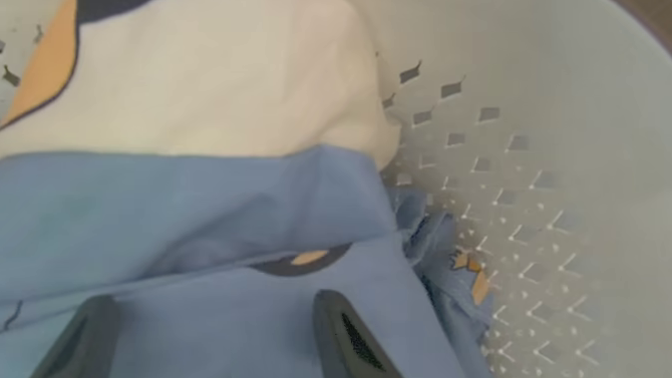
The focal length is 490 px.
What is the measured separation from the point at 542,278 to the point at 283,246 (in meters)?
0.082

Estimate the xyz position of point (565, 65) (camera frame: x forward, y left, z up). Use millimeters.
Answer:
(122, -49, 27)

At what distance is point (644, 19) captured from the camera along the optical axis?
0.364ft

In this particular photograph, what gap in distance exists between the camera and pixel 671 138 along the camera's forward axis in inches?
4.59

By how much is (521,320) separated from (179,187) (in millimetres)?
115

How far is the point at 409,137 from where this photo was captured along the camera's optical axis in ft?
0.528

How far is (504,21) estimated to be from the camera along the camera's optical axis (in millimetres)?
118

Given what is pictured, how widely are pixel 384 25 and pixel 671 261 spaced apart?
82 millimetres

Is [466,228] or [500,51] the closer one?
[500,51]

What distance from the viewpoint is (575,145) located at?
0.131 meters

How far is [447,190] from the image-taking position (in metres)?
0.167

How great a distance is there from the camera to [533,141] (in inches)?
5.43

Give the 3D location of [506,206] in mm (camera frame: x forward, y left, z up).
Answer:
(154, -47, -5)

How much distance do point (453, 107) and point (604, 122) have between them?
0.114 ft

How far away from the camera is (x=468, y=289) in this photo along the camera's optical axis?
0.548 ft

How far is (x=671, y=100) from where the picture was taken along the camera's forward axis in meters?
0.114

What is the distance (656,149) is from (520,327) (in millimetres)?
68

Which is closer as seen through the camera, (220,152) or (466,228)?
(220,152)

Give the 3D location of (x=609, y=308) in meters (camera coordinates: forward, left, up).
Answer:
(0.137, -0.067, -0.030)

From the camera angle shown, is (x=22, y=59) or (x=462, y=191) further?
(x=462, y=191)
